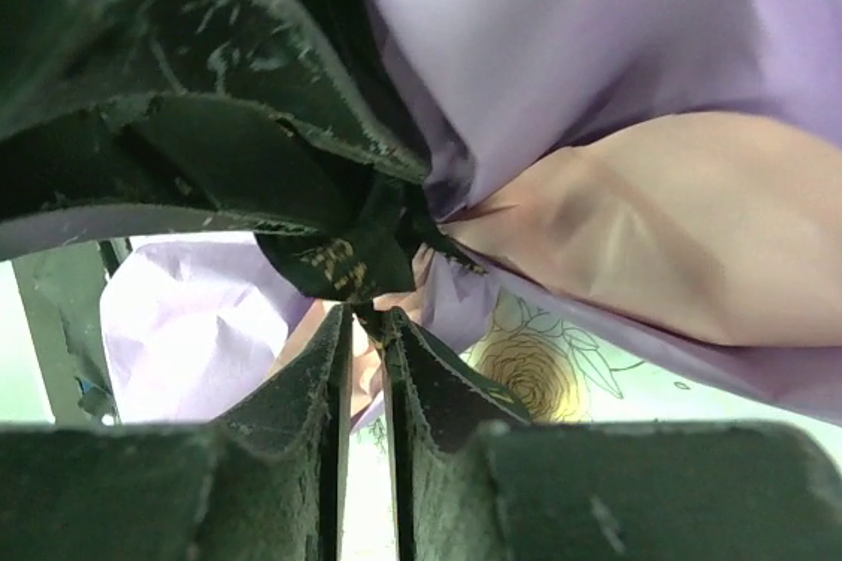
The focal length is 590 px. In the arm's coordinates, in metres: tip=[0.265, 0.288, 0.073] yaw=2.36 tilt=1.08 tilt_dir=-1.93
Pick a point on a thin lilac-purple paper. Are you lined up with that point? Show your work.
Thin lilac-purple paper: pixel (493, 70)
Going straight down, the gripper lands at: (435, 313)
Error right in the picture ≈ 0.055 m
Error up in the picture ≈ 0.042 m
Picture right, in the arm's axes = (cos(yaw), sin(yaw)) = (cos(2.36), sin(2.36)) = (-0.710, 0.704)
Picture up, in the arm's axes = (-sin(yaw), cos(yaw)) = (-0.704, -0.710)
Move = error right * picture right + error up * picture up = 0.055 * (-0.710, 0.704) + 0.042 * (-0.704, -0.710) = (-0.069, 0.009) m
Goal = tip + move = (0.265, 0.288) + (-0.069, 0.009) = (0.196, 0.297) m
Distance to move = sqrt((-0.069)^2 + 0.009^2) = 0.070 m
Lined up (within 0.02 m)? 0.070 >= 0.02, so no
